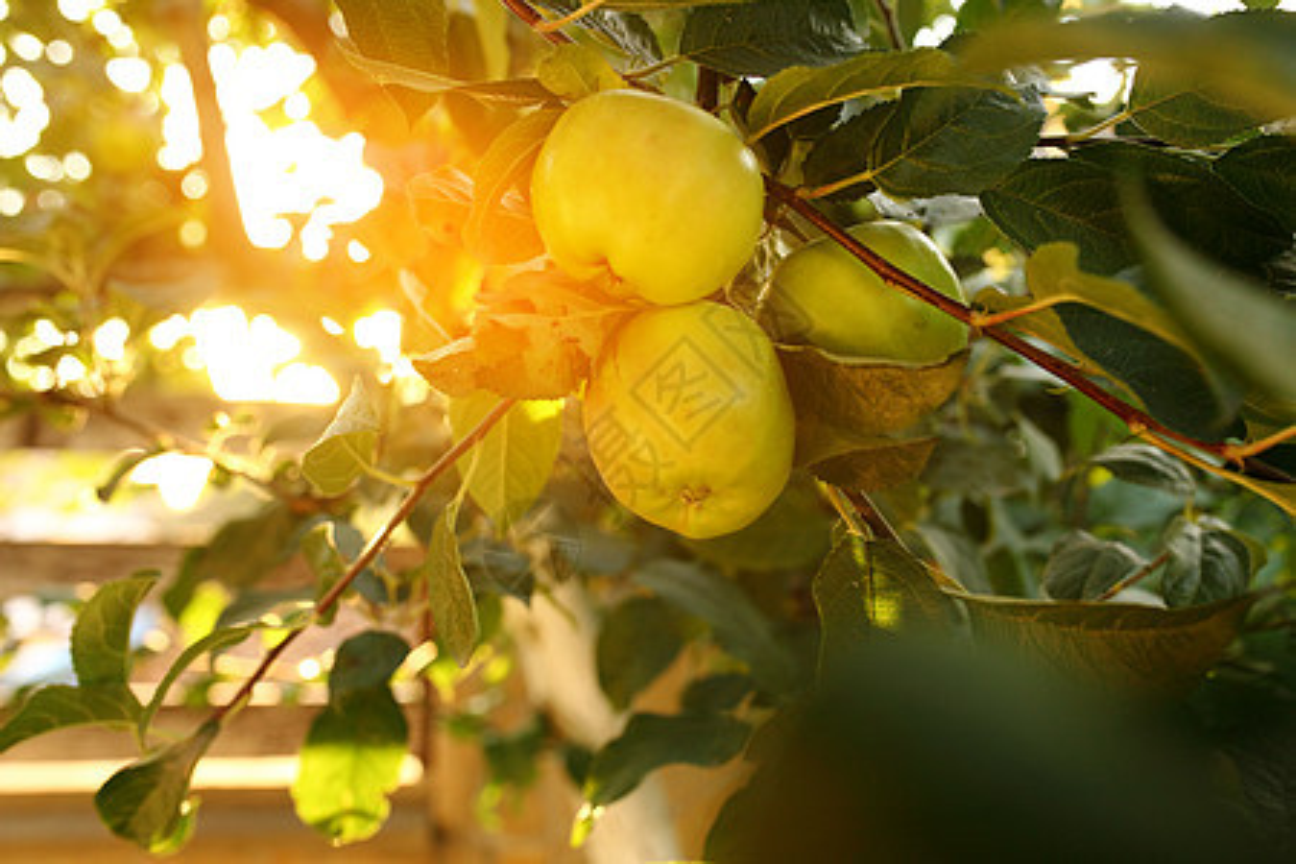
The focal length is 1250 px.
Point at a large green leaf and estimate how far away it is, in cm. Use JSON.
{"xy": [1113, 637], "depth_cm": 34.1}
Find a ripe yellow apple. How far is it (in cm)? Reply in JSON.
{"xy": [692, 419], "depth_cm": 36.2}
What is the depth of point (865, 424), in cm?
36.3
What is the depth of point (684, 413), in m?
0.362
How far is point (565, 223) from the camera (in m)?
0.353
